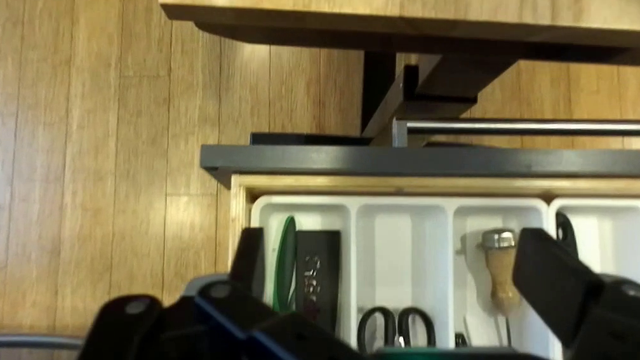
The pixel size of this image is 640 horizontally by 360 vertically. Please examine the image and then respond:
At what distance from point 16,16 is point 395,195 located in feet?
4.53

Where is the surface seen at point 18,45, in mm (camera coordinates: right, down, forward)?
(-869, -388, 1321)

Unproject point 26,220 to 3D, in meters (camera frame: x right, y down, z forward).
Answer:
(-0.814, 0.113, 1.254)

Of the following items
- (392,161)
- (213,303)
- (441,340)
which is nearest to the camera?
(213,303)

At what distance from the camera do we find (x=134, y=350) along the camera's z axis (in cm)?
9.1

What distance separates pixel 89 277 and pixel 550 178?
3.934 feet

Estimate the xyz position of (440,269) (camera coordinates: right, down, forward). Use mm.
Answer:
(119, 88, 462)

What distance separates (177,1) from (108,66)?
1.07m

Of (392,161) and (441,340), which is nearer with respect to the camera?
(392,161)

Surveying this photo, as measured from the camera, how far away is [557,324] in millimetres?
135

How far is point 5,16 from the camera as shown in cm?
133.2

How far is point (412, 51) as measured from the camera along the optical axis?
44.5 centimetres

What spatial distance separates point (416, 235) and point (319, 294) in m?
0.12

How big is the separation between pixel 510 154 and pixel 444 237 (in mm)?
106

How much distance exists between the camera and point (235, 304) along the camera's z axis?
0.357 ft

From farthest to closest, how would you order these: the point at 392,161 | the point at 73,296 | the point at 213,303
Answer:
the point at 73,296 → the point at 392,161 → the point at 213,303

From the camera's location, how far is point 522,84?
1285 mm

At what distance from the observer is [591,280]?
0.419ft

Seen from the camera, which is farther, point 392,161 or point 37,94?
point 37,94

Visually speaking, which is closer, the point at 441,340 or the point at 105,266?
the point at 441,340

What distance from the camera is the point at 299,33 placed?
0.43 m

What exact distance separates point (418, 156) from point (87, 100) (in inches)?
46.81

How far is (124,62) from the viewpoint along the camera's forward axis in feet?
4.34
